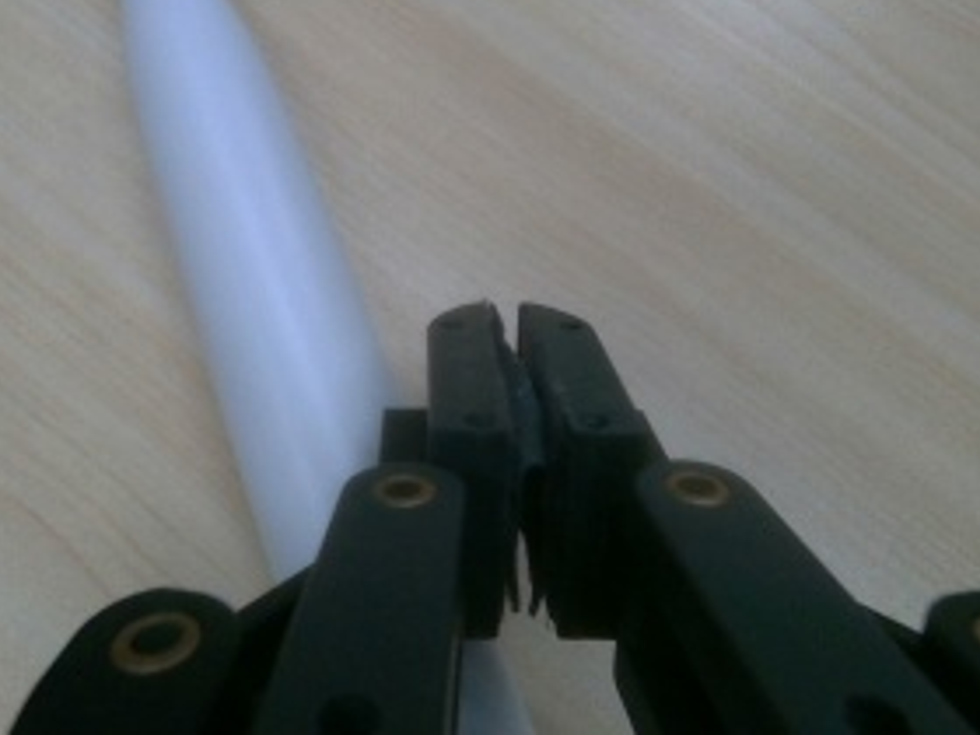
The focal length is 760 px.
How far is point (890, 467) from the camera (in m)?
0.13
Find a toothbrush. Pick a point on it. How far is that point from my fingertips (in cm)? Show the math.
Where the fingertips would meet: pixel (492, 358), depth ~ 11.2 cm
Toothbrush: pixel (250, 271), depth ~ 9.9 cm
Ahead = object depth - fingertip depth = 9.9 - 11.2 = -1.3 cm
Right of the fingertips ~ -3.2 cm
Down from the fingertips ~ -1.2 cm
Total distance = sqrt(ahead**2 + right**2 + down**2) = sqrt((-1.3)**2 + (-3.2)**2 + (-1.2)**2) = 3.7 cm
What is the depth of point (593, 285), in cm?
13.9
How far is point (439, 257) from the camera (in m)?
0.14
